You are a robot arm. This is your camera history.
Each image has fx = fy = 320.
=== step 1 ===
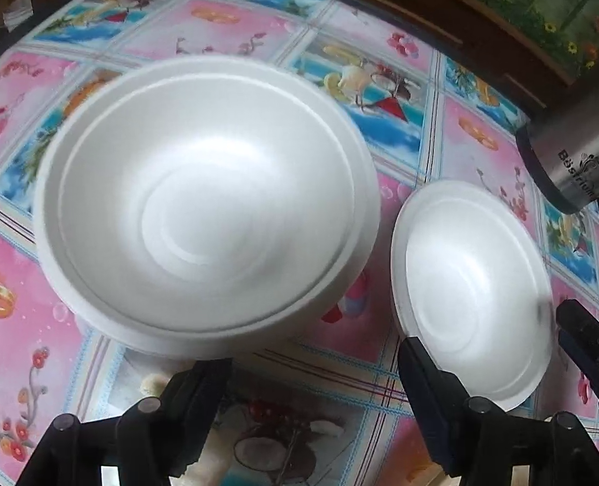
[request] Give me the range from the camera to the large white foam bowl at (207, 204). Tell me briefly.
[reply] Depth: 6.6in.
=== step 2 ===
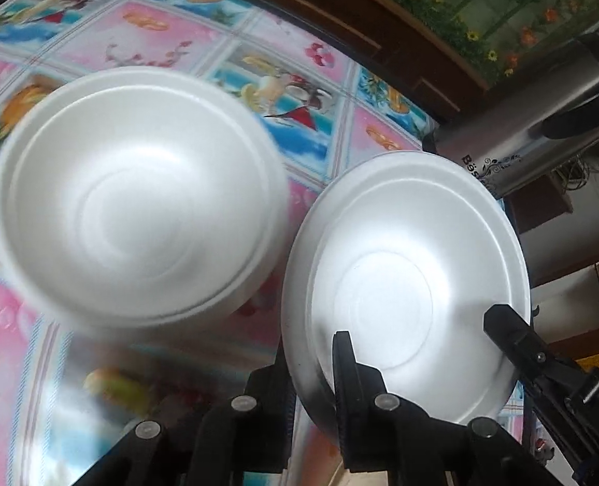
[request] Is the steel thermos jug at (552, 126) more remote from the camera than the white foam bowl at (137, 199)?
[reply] yes
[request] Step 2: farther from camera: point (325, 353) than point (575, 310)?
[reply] no
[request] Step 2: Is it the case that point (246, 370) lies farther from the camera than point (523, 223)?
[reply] no
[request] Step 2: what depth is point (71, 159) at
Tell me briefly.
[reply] 5.4in, roughly.
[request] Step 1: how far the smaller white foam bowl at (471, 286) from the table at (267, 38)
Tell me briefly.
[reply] Around 10.4in.
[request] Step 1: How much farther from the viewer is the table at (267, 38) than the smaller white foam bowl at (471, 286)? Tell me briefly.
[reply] About 2.5in.
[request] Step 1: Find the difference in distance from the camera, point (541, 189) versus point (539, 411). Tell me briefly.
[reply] Roughly 4.0in.
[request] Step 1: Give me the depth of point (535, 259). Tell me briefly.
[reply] Roughly 6.7in from the viewpoint.
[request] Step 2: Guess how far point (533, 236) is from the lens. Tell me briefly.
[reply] I'd estimate 52.1in.
